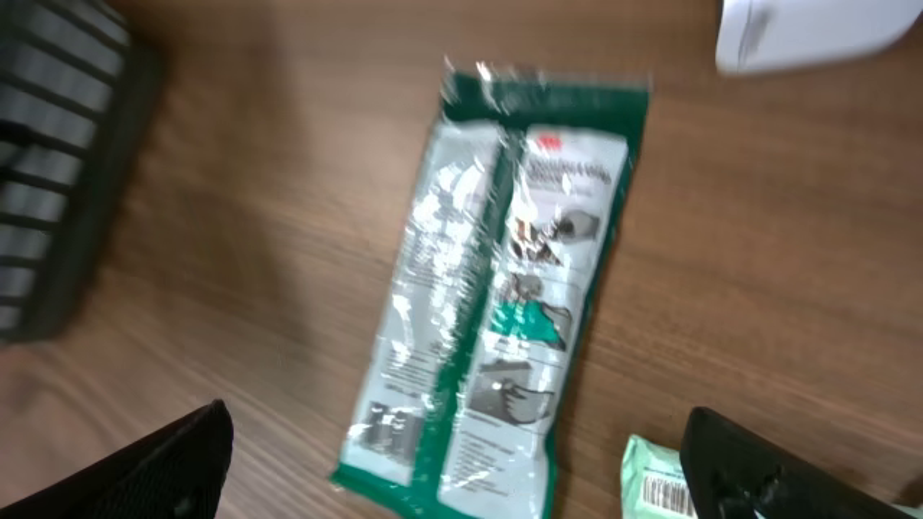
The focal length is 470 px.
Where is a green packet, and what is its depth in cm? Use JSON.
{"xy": [447, 453], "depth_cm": 27.5}
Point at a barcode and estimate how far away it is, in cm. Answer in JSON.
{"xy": [665, 496], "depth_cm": 23.1}
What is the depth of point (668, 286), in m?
0.27
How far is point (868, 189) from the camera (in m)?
0.24
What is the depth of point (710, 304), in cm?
25.9
